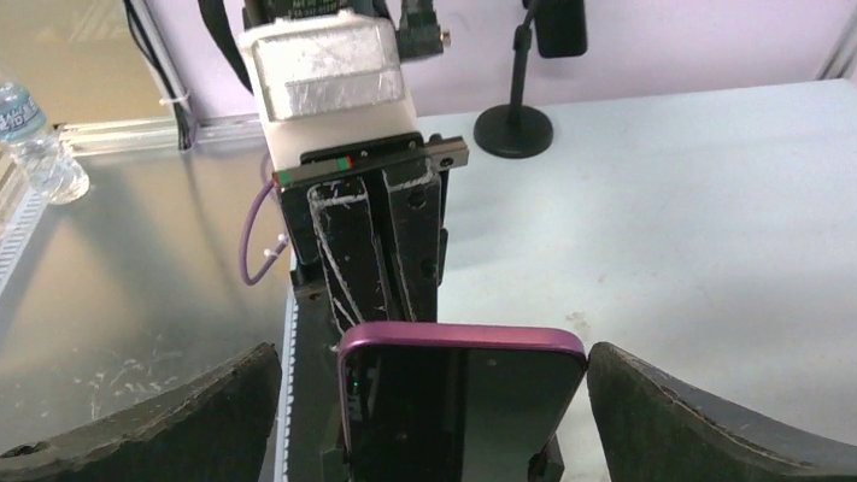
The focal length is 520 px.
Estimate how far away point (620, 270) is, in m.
0.58
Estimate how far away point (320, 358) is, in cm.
52.5
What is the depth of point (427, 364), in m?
0.15
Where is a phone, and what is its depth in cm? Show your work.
Pixel: (456, 391)
Edge pixels: (344, 427), (556, 427)
Size in pixels = 556 - 344 = 212 px
Actual size: about 7.0 cm
Depth = focal length * actual size / size in pixels = 520 * 7.0 / 212 = 17.2 cm
